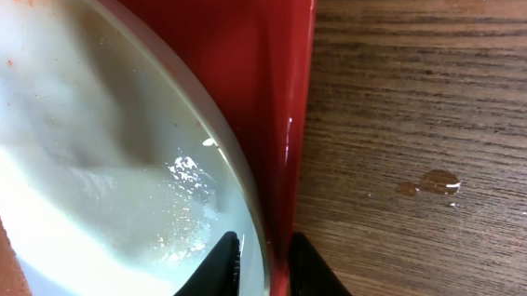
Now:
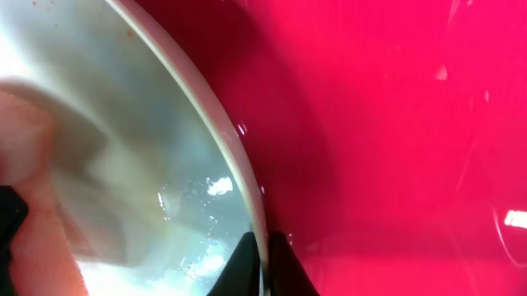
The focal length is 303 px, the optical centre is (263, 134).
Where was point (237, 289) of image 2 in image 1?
on the gripper
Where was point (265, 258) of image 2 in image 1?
on the gripper
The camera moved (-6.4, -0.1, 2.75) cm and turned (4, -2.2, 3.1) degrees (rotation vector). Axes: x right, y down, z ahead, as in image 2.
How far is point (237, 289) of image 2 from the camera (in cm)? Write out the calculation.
In image 1: it moves with the camera, so can't triangulate
Depth by eye ~ 6.0 cm
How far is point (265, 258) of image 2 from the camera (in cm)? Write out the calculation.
In image 1: it moves with the camera, so can't triangulate
Depth by eye ~ 8.5 cm
